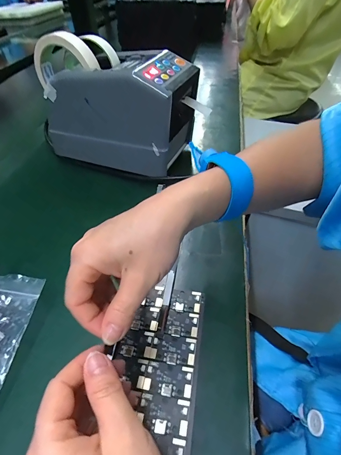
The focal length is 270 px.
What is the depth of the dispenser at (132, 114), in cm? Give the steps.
Endpoints: (50, 109), (197, 109)
Real span: about 20.9 cm
Apparent span = 197 - 50 = 147 px
Distance from the camera = focal length * real span / apparent span = 270 * 20.9 / 147 = 38.4 cm
